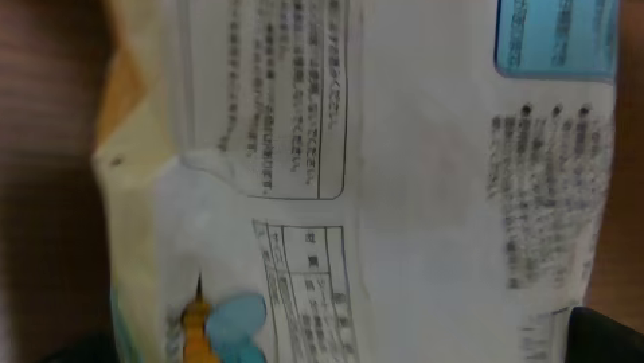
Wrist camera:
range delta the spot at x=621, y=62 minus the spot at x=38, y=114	5.1 cm
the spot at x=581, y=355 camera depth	8.1 cm
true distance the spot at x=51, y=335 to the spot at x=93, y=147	4.3 cm
